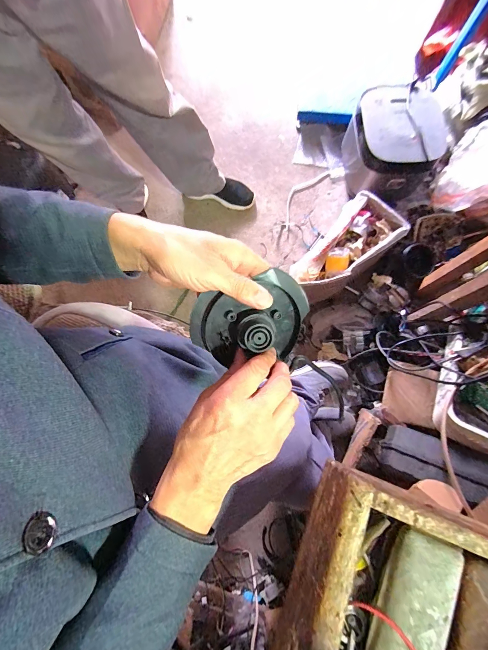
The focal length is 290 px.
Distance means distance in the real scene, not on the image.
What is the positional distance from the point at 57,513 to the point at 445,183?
116.1 cm

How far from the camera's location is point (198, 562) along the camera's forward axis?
0.848ft

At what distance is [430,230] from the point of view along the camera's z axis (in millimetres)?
976

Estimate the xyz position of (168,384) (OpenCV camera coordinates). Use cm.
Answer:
(-10.5, 8.3, 40.9)

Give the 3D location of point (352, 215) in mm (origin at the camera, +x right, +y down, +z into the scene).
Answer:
(331, -337, 901)

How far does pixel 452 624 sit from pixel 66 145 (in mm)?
1000

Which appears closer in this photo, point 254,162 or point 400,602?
point 400,602

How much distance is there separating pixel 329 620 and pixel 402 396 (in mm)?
640

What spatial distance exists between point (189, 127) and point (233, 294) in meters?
0.745

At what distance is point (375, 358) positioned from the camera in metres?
0.937

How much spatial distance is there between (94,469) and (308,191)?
3.762ft

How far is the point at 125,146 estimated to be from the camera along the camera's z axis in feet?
4.001

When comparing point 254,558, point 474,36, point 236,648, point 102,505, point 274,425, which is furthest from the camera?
point 474,36

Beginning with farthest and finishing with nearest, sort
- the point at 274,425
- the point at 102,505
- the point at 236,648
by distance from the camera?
the point at 236,648 → the point at 274,425 → the point at 102,505

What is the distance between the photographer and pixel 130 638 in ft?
0.729

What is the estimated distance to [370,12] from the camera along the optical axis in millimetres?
1438

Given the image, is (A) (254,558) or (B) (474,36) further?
(B) (474,36)

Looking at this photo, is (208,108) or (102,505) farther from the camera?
(208,108)

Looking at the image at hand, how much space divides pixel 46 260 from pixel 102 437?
17.9cm

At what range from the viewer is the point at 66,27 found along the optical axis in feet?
1.548

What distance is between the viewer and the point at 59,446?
20.4 centimetres

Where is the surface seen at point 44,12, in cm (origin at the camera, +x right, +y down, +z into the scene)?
(-30.0, -47.1, 44.3)

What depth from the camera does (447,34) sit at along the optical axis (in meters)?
1.078
